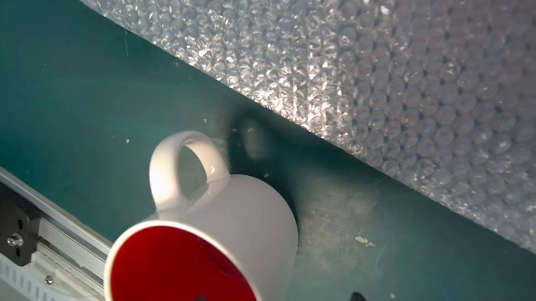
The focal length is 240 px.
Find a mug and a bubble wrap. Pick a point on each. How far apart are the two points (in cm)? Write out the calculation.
Mug: pixel (227, 217), depth ≈ 11.3 cm
Bubble wrap: pixel (410, 88), depth ≈ 13.2 cm
Offset across the image ≈ 11.7 cm
Depth offset = 13.2 − 11.3 = 1.9 cm
Distance = √(offset across the image² + depth offset²) = √(11.7² + 1.9²) = 11.9 cm
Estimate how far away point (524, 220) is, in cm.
13.5
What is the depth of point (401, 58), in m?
0.129
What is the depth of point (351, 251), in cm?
16.6
